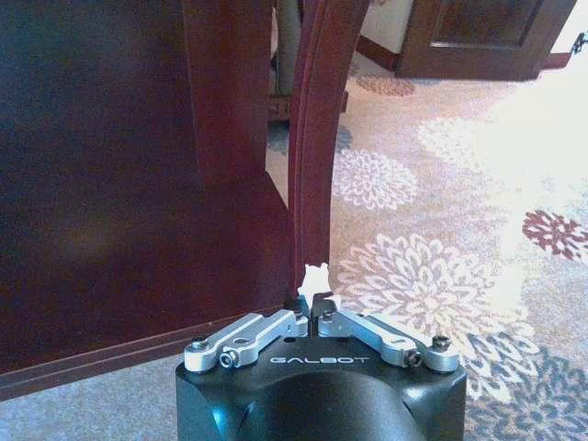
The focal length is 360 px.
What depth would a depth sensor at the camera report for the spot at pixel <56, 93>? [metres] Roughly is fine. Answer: 0.69 m
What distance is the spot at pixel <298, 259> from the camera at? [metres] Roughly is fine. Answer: 0.65 m
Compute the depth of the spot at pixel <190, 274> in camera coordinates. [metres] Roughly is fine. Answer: 0.72 m
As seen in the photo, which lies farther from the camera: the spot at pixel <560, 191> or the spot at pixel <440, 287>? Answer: The spot at pixel <560, 191>
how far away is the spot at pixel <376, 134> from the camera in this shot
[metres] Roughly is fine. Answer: 1.39 m
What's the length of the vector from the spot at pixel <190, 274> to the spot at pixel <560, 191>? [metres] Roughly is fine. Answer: 1.22 m
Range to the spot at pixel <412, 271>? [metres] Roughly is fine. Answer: 0.88 m
